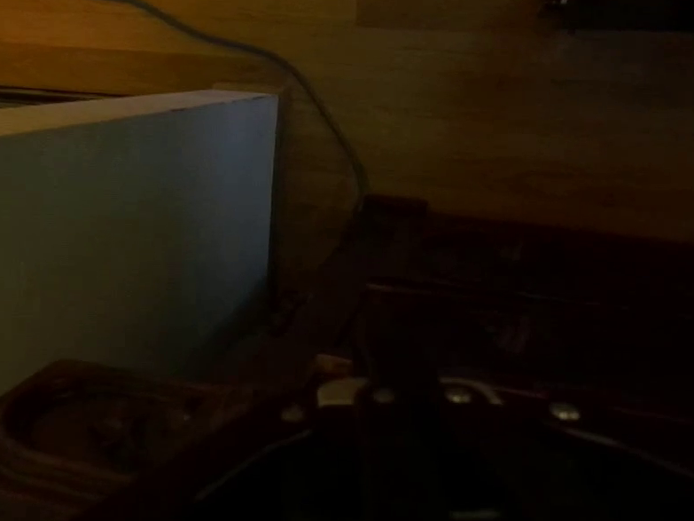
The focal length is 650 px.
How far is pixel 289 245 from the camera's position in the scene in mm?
1012

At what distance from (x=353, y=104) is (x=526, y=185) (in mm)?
261

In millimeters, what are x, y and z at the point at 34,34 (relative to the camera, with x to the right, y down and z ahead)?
(-482, -349, 970)

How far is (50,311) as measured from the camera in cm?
49.4

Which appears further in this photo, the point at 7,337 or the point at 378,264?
the point at 378,264

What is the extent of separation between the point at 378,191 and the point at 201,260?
1.018 ft

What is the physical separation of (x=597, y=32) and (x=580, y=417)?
832 millimetres

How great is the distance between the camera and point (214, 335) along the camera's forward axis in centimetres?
85.3

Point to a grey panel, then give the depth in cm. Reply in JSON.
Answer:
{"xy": [11, 248], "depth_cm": 43.8}

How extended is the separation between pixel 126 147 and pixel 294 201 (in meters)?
0.44

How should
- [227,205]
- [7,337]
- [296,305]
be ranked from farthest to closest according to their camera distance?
1. [227,205]
2. [296,305]
3. [7,337]

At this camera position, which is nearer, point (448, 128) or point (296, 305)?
point (296, 305)

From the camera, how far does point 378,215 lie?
35.96 inches

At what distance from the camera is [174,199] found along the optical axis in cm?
67.0

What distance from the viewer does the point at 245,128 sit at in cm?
82.9

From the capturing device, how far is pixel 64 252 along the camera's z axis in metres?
0.50

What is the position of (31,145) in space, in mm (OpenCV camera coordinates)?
(-223, -82, 442)

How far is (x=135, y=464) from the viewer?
172 millimetres
